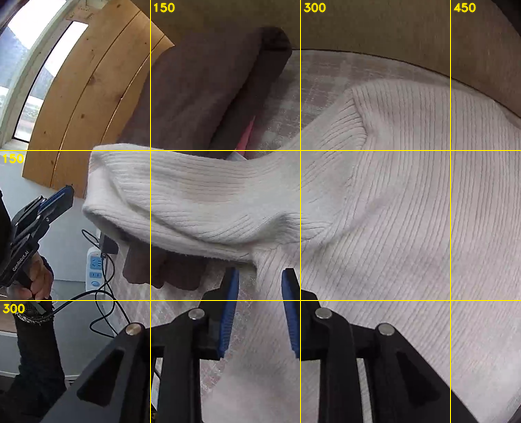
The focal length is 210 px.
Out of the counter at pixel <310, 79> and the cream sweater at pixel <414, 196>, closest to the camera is the cream sweater.
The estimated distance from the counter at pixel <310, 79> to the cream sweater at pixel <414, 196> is one hundred fifty-three millimetres.
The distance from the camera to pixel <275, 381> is one hundred forty-two millimetres.
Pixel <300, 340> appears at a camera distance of sixty-five millimetres.
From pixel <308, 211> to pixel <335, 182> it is thirty-one millimetres.
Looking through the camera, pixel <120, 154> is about one hundred forty-six millimetres away.
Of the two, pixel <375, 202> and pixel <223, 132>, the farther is pixel <223, 132>.
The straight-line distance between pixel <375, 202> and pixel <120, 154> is two hundred three millimetres.
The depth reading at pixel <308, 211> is one hundred forty-nine millimetres.
